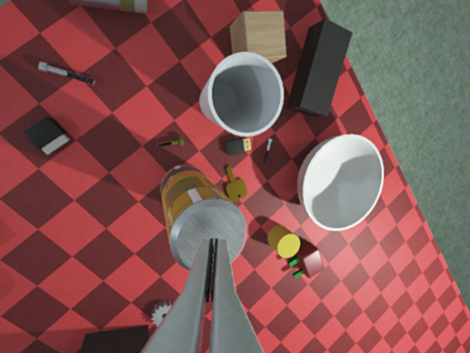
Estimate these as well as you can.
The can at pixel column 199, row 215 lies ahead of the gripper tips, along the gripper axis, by 0.6 inches.
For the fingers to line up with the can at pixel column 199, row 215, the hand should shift 0.4 inches left.
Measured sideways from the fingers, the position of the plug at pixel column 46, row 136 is 6.4 inches left.
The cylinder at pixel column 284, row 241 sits 7.4 inches from the gripper's fingertips.
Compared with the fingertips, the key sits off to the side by 0.6 inches right.
